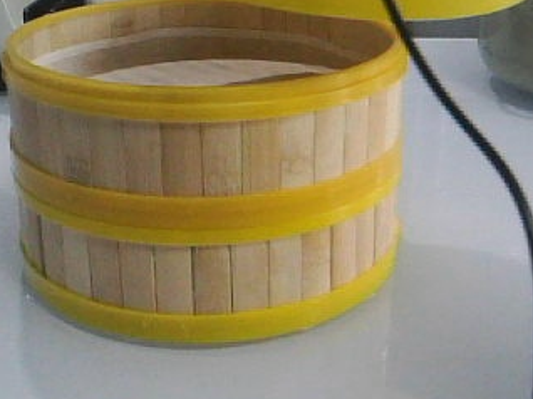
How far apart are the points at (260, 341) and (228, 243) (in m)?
0.06
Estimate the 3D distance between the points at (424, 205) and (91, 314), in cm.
24.6
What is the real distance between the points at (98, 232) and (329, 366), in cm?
12.7
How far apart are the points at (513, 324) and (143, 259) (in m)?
0.19
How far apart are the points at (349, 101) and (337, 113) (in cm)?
0.8
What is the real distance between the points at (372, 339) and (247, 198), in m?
0.10
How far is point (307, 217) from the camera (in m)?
0.39
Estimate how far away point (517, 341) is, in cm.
40.9
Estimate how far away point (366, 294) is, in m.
0.44
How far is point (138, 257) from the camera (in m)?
0.39
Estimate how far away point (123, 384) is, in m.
0.38
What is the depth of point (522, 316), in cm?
42.9
